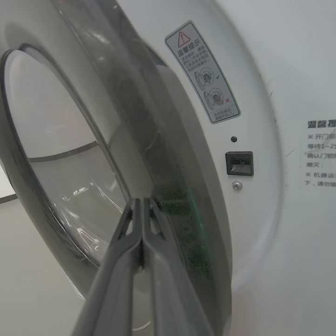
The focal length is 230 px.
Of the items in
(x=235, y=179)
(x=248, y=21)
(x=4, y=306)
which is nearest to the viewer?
(x=248, y=21)

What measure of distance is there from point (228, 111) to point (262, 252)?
129mm

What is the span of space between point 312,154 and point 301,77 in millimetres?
48

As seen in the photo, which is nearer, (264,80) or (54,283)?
(264,80)

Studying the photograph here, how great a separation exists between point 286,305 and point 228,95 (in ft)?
0.63

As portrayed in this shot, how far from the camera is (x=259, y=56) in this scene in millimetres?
143

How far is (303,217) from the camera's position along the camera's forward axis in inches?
6.88

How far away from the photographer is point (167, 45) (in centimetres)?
17.8

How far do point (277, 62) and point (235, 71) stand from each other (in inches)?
1.05

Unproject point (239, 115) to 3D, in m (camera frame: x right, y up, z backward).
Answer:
(0.052, 0.039, -0.178)

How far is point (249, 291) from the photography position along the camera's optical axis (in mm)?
234

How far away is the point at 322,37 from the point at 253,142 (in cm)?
7.5

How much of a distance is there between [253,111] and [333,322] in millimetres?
187

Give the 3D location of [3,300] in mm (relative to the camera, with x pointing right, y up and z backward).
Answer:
(-531, -435, -662)

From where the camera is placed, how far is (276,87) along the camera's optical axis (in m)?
0.15

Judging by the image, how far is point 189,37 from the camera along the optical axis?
167mm

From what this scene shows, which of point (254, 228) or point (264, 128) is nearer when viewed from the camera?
point (264, 128)

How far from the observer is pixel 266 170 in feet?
0.61

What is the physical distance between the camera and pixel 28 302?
64.7 cm

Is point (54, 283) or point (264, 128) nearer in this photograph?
point (264, 128)

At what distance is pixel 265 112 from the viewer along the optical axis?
162mm

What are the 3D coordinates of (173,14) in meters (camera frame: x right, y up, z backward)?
(0.004, 0.110, -0.164)

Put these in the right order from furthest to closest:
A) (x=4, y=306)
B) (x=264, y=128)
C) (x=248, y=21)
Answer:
(x=4, y=306)
(x=264, y=128)
(x=248, y=21)
